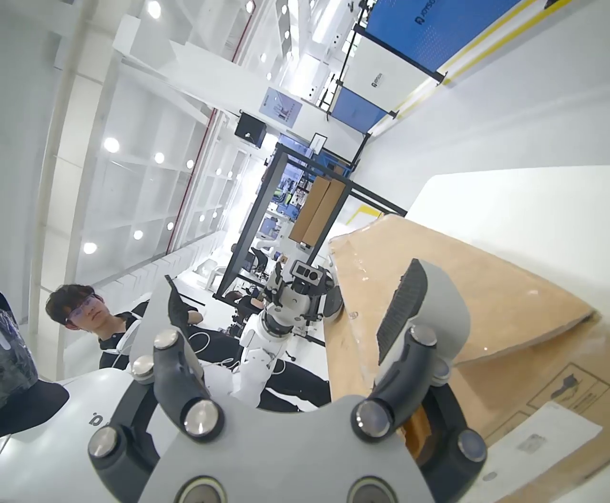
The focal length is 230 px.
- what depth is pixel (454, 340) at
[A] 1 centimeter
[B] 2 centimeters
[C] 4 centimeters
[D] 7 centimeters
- D
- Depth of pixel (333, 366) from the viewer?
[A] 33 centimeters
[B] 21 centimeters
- A
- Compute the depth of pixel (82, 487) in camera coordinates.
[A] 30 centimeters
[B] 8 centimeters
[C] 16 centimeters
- A
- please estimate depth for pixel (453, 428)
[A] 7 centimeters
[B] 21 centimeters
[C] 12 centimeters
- A
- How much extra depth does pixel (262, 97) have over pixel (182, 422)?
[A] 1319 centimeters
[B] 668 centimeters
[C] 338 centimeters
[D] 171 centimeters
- C
